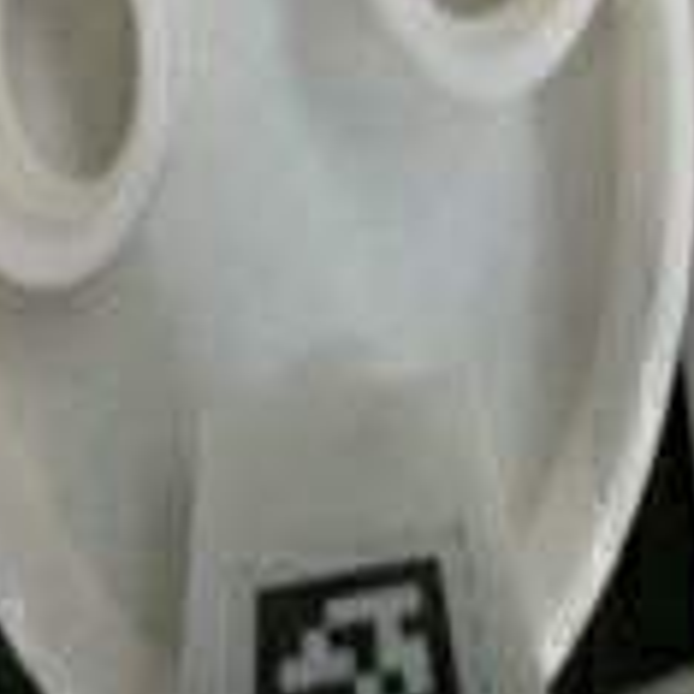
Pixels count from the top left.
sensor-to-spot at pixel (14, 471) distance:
0.141 meters.
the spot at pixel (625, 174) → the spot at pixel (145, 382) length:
0.074 meters.
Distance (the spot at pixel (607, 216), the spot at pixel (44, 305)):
0.085 meters.
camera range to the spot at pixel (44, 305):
0.141 meters.
